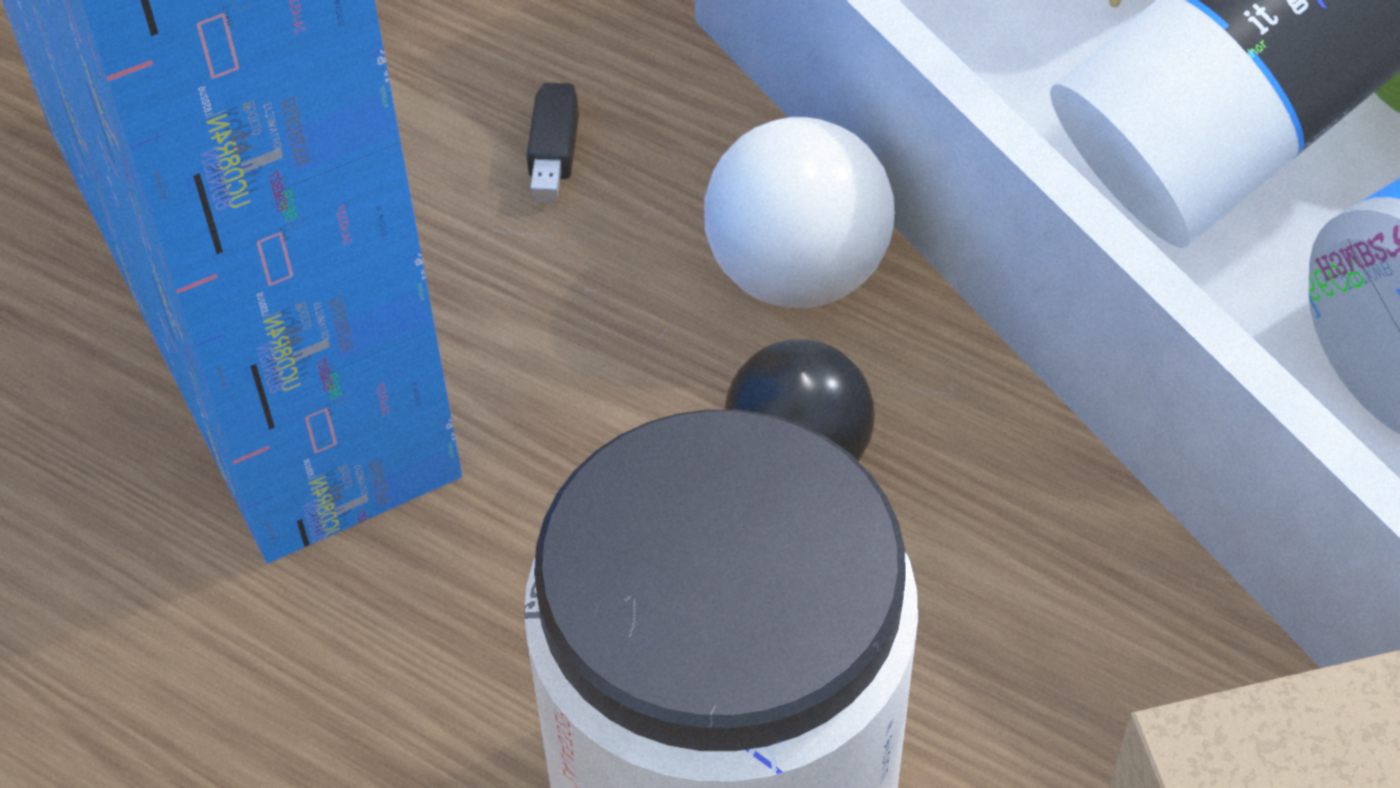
Query: Tell me the distance from the viewpoint to the jar at pixel <721, 612>.
Result: That's 49.4 cm.
Query: Measure the ball at pixel <799, 212> to the plug at pixel <552, 139>, straight line.
Result: Just about 10.6 cm.
Query: The ball at pixel <799, 212> is how far from the camera?
Result: About 65.7 cm from the camera.
Query: Quick one: depth of the spot at <737, 3>?
Result: About 73.6 cm from the camera.
Query: Does the spot at <1377, 688> sit beyond the 40 cm mark from the camera?
Result: Yes
